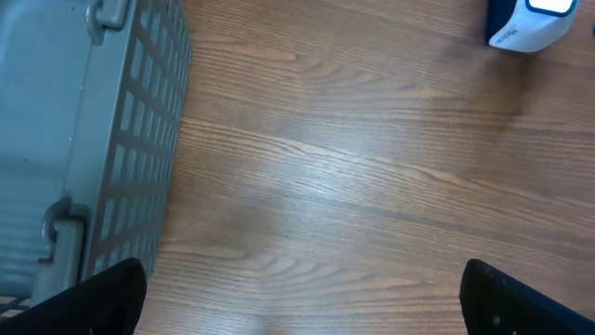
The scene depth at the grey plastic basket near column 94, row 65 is 171 mm.
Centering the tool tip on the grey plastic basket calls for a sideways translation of 117 mm left.
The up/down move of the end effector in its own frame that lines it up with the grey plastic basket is 50 mm up.
